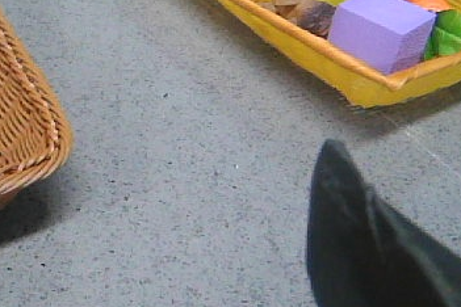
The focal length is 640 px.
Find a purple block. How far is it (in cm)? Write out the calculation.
Pixel: (385, 30)
Edges: (336, 10), (423, 50)
Size in pixels = sqrt((423 - 336)^2 + (50 - 10)^2) = 96 px
Physical size ≈ 8.0 cm
Distance from the camera = focal length * physical size / size in pixels = 640 * 8.0 / 96 = 53.3 cm
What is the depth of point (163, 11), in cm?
63.4
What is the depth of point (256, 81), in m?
0.551
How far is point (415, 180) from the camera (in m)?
0.470
